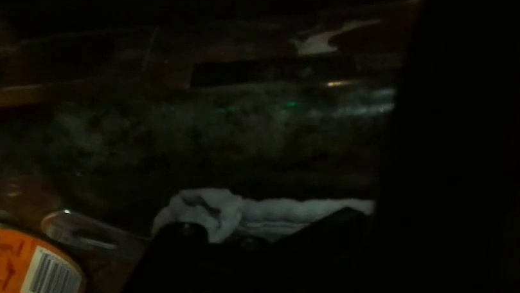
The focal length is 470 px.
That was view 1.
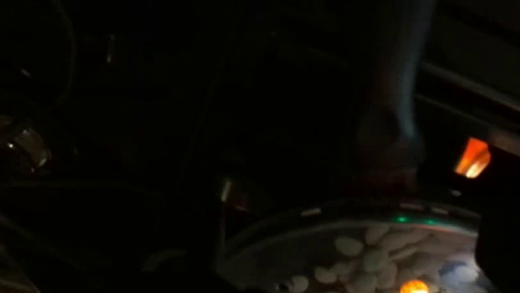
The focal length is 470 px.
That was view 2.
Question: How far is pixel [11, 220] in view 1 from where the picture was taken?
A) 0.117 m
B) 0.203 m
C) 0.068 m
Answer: B

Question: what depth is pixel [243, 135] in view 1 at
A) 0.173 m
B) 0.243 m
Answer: A

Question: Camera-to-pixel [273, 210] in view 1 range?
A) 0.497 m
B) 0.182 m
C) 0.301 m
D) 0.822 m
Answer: B

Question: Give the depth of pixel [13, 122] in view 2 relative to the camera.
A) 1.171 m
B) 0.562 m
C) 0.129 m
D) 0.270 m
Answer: D

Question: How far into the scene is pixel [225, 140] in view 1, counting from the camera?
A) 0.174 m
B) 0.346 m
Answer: A

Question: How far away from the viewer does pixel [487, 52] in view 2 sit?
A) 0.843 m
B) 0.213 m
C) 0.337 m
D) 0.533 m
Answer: B

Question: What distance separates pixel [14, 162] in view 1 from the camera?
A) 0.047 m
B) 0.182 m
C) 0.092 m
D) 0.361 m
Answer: B

